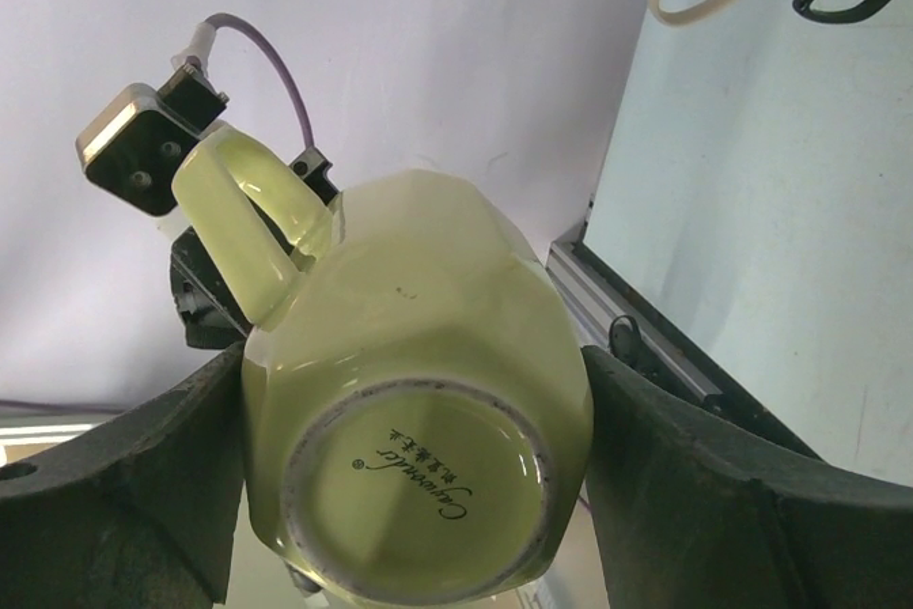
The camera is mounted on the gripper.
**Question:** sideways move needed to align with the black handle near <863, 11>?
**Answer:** Maybe 29.3 cm to the right.

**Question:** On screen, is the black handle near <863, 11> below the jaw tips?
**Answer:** No.

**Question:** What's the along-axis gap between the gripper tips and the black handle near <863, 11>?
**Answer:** Still 30.0 cm.

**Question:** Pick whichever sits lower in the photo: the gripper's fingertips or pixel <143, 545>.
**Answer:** In the photo, pixel <143, 545> appears lower than the gripper's fingertips.

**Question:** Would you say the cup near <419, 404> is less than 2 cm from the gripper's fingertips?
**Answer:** No.

